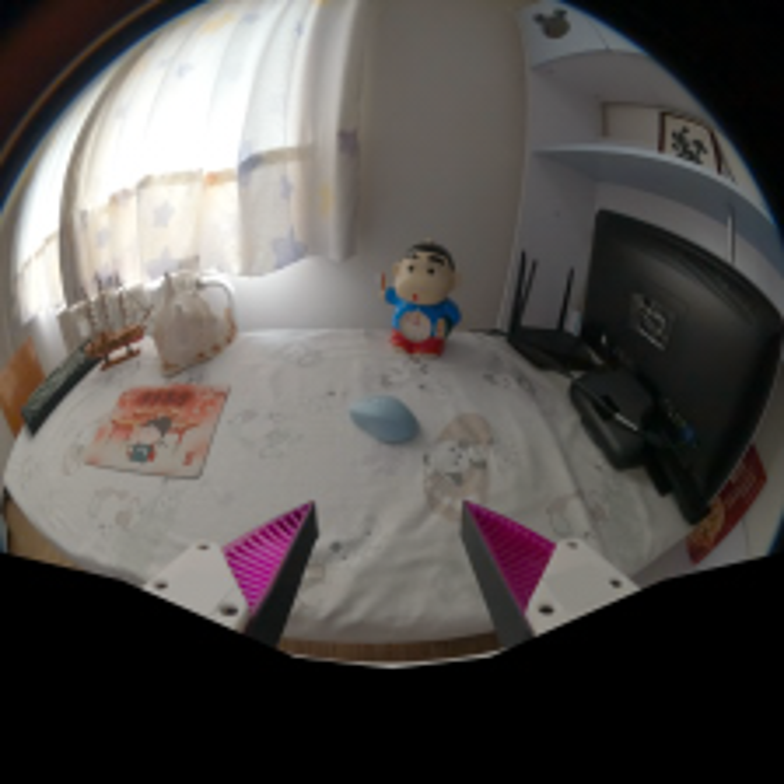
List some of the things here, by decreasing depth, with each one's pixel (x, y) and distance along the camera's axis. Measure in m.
cartoon boy figurine: [425, 316]; 0.552 m
light blue computer mouse: [386, 418]; 0.406 m
orange booklet: [155, 432]; 0.366 m
cartoon boy figurine: [152, 435]; 0.359 m

